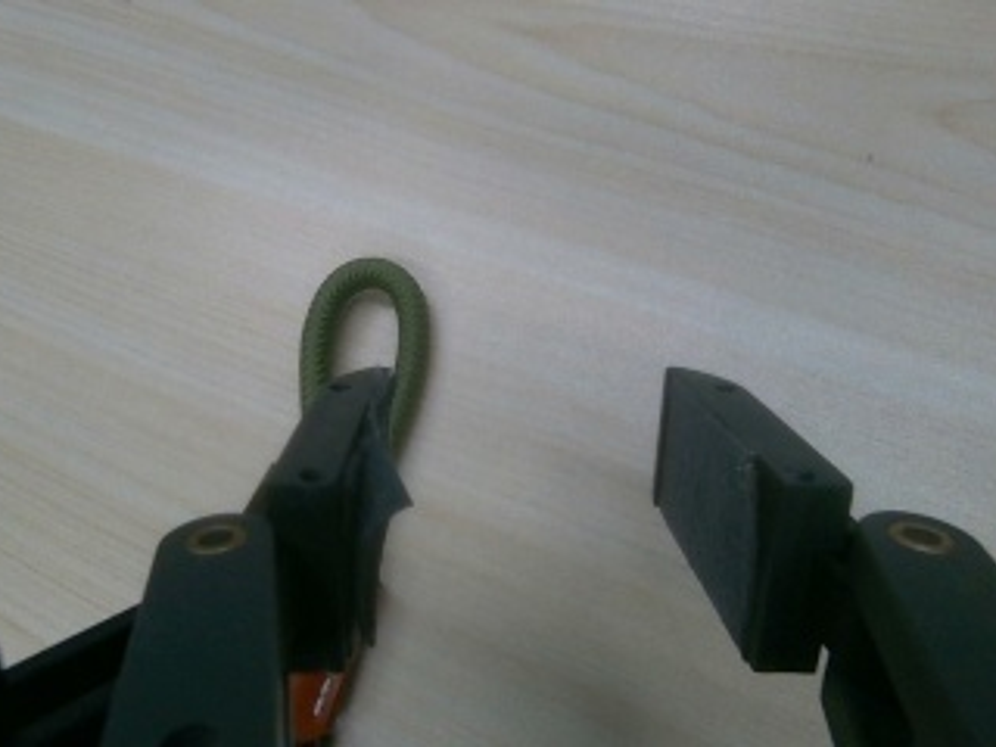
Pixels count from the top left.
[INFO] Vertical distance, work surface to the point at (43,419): 0.000 m
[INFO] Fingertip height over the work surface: 0.033 m
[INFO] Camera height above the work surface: 0.143 m
